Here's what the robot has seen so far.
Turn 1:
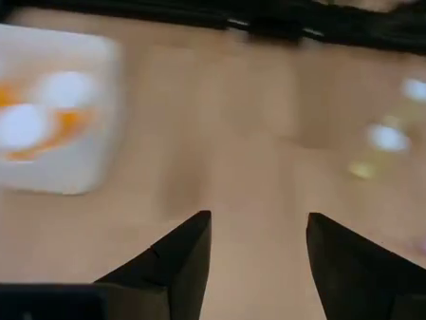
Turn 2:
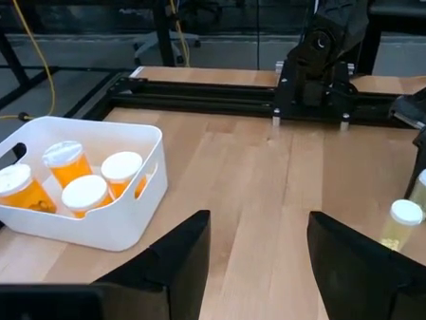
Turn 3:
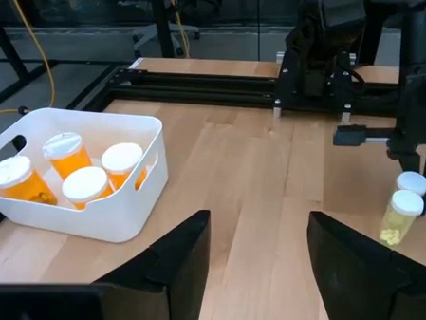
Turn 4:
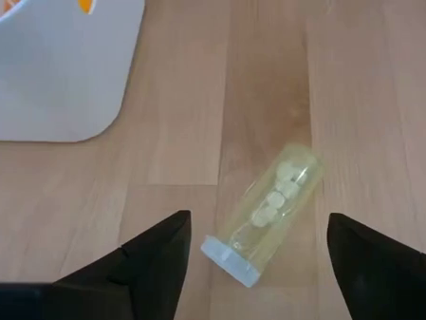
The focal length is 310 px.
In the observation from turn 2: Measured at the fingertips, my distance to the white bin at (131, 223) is 249 mm.
